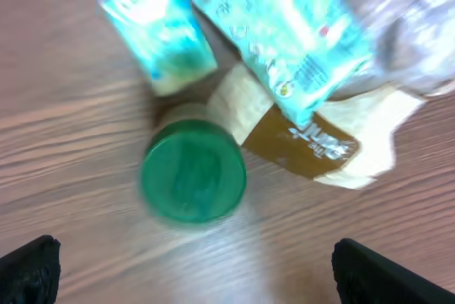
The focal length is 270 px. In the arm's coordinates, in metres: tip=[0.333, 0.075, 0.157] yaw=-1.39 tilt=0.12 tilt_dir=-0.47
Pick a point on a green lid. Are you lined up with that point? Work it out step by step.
Green lid: pixel (193, 169)
Going straight down, the gripper lands at: (194, 164)
Error right in the picture ≈ -0.001 m
Error up in the picture ≈ -0.004 m
Picture right, in the arm's axes = (cos(yaw), sin(yaw)) = (cos(-1.39), sin(-1.39)) = (0.180, -0.984)
Picture up, in the arm's axes = (-sin(yaw), cos(yaw)) = (0.984, 0.180)
Move = error right × picture right + error up × picture up = -0.001 × (0.180, -0.984) + (-0.004) × (0.984, 0.180) = (-0.004, 0.000) m
Goal = tip + move = (0.333, 0.075) + (-0.004, 0.000) = (0.329, 0.075) m
Distance to move = √((-0.004)² + 0.000²) = 0.004 m
Lined up (within 0.02 m)? 0.004 < 0.02, so yes
